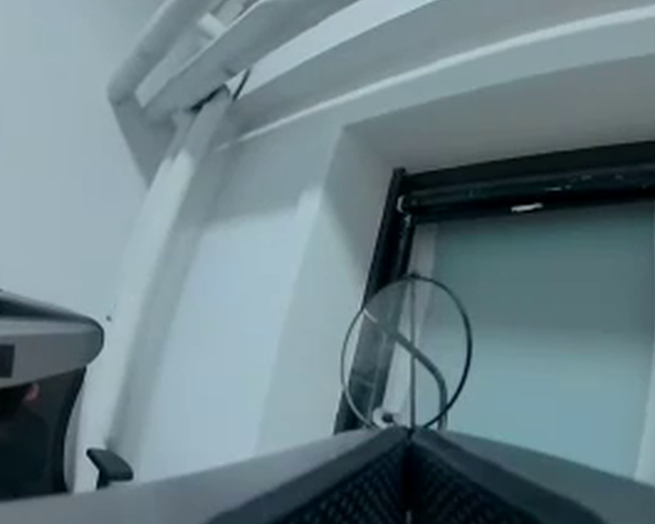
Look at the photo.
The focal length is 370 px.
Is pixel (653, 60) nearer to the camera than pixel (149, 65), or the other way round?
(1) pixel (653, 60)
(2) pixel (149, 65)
1
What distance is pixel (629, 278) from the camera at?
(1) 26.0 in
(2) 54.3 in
1
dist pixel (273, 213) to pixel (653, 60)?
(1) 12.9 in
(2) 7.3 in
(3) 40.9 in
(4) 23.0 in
3
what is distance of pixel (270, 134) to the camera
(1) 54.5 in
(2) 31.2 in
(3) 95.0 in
1
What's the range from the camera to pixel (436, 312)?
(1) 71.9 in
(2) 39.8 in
2
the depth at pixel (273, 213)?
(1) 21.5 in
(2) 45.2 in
2
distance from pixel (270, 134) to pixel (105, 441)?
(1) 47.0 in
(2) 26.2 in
1
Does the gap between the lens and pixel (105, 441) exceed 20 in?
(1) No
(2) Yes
2
